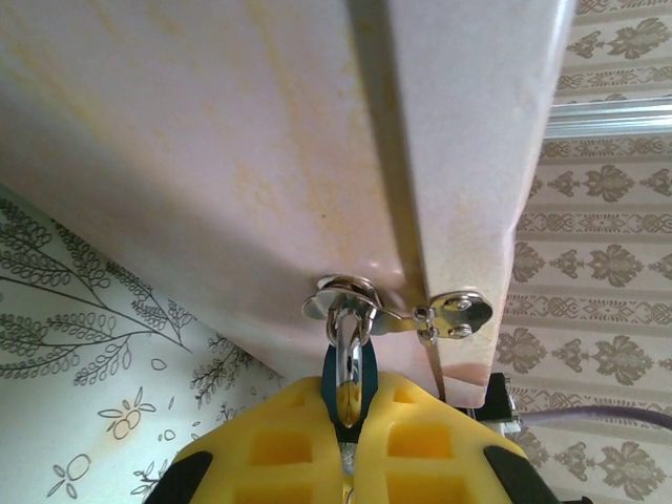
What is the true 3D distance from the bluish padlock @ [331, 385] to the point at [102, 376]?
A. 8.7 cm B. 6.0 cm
B.
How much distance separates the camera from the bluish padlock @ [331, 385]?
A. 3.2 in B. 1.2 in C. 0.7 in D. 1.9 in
A.
